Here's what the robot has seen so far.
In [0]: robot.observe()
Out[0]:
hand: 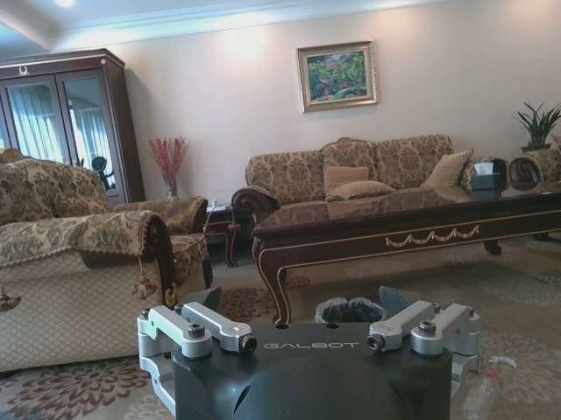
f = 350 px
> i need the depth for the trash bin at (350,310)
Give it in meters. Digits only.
1.24
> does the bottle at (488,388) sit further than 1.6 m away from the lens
no
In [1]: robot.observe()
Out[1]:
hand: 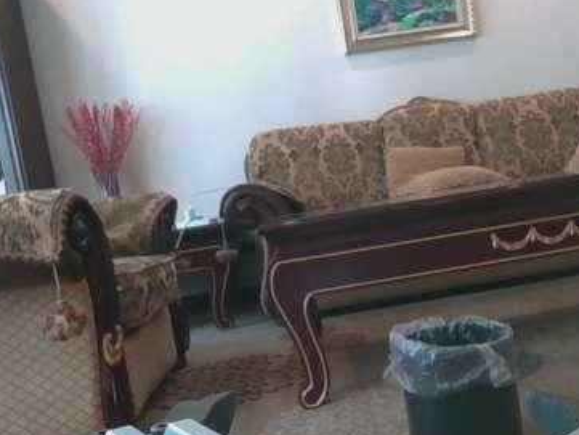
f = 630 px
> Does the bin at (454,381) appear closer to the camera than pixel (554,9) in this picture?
yes
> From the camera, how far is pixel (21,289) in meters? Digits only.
1.47
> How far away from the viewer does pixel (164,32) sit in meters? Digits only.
3.78
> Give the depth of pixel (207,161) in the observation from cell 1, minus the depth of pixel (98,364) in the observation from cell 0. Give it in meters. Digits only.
2.27
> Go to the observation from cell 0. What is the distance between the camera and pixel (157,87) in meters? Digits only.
3.56
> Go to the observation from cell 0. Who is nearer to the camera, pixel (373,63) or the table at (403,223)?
table at (403,223)
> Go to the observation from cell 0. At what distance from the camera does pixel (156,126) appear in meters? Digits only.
3.60
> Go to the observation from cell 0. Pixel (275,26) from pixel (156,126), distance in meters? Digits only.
1.61
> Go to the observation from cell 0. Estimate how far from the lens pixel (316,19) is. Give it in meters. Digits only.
3.52
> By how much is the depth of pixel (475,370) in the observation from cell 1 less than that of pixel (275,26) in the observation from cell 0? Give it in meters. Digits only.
2.47
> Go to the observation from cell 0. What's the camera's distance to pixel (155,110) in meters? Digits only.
3.58
